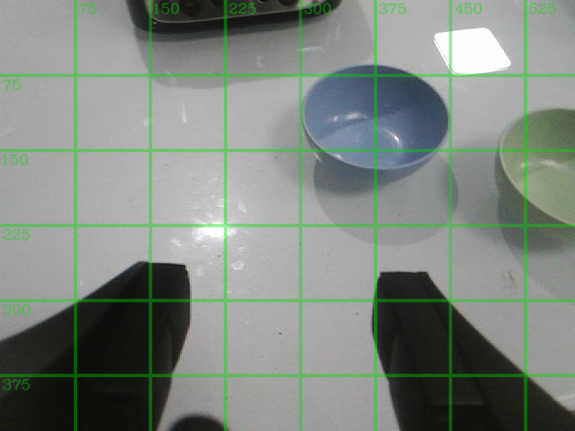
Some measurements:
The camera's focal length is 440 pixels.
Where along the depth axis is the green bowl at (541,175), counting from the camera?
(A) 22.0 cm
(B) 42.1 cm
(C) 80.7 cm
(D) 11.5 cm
B
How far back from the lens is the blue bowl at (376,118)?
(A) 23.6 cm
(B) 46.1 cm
B
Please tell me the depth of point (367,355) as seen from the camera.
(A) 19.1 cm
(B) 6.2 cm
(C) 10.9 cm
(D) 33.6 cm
D
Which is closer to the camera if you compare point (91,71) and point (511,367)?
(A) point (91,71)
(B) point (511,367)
B
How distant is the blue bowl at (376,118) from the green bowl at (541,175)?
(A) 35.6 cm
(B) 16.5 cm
B
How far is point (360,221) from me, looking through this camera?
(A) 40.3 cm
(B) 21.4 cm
A
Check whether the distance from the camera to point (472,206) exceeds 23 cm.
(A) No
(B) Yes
B
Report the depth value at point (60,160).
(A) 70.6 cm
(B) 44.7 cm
B
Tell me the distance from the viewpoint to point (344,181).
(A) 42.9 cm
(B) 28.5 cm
A
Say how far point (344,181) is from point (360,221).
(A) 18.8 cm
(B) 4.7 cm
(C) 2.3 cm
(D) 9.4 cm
B
